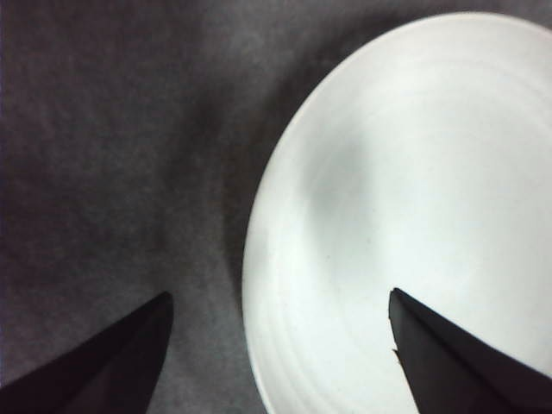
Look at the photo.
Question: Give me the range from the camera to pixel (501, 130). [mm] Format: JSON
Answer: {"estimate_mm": 180}

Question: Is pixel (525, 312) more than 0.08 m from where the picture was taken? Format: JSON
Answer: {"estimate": true}

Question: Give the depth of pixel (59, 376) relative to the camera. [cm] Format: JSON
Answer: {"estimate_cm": 8}

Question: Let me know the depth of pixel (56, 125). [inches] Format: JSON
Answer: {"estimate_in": 5}

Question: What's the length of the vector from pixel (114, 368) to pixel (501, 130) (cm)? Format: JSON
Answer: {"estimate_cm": 18}

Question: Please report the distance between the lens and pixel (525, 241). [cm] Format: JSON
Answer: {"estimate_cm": 18}

